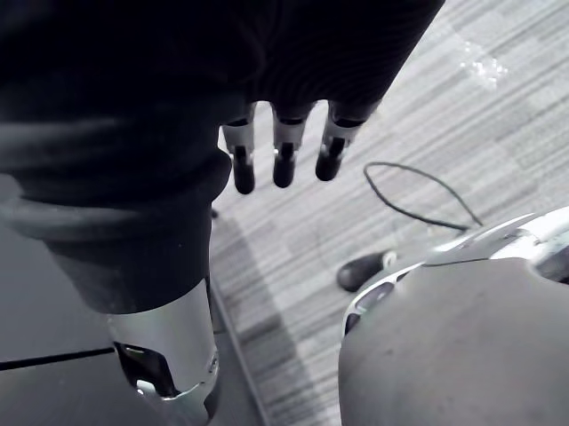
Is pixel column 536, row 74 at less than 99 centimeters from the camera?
Yes.
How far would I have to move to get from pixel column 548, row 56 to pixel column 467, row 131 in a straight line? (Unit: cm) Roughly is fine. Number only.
22
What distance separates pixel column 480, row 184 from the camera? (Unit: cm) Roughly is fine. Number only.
52
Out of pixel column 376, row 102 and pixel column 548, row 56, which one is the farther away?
pixel column 548, row 56
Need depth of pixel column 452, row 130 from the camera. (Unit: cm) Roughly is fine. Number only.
56
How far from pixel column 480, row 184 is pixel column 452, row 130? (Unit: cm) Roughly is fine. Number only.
13
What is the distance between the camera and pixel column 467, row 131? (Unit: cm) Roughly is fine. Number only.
55
